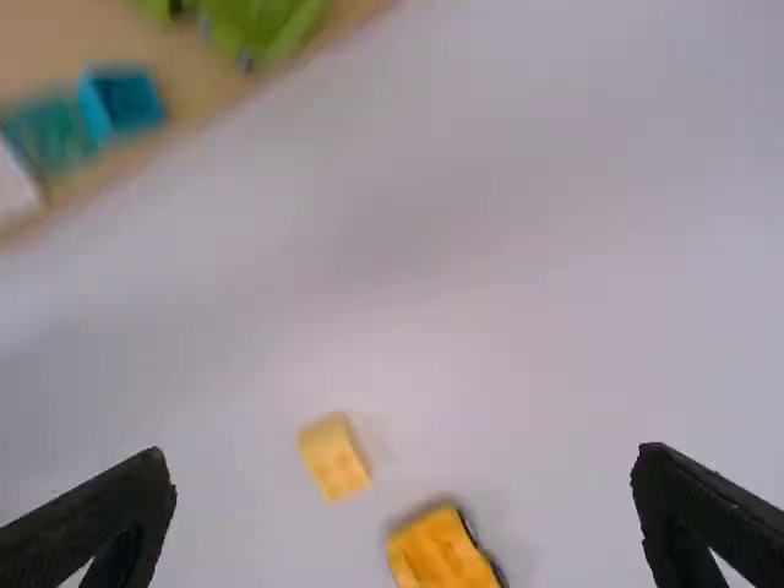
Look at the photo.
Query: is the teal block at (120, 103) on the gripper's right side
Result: no
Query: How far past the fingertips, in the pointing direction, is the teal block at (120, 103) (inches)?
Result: 8.1 in
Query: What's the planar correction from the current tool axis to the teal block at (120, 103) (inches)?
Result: 6.0 in to the left; 2.2 in up
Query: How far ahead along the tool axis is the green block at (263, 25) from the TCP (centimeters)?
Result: 22.6 cm
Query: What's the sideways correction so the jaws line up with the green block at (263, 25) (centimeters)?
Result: 7.6 cm to the left
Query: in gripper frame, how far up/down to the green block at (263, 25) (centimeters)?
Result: 9.3 cm up
